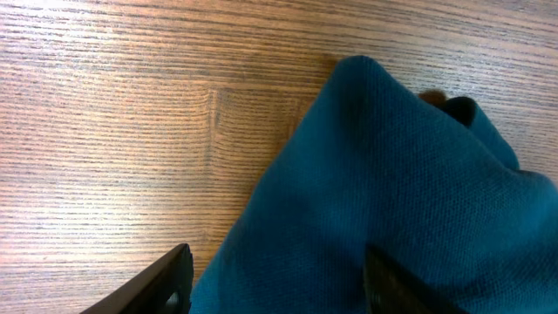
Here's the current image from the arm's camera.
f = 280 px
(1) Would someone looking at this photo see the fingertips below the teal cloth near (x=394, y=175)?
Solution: Yes.
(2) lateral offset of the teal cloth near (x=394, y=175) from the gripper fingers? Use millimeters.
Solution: Right: 39 millimeters.
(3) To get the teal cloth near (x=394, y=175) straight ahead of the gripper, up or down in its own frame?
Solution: Up.
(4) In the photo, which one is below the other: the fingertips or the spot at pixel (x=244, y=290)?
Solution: The spot at pixel (x=244, y=290).
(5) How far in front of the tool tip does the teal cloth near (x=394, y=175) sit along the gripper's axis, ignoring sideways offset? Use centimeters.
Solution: 1.0 centimeters.
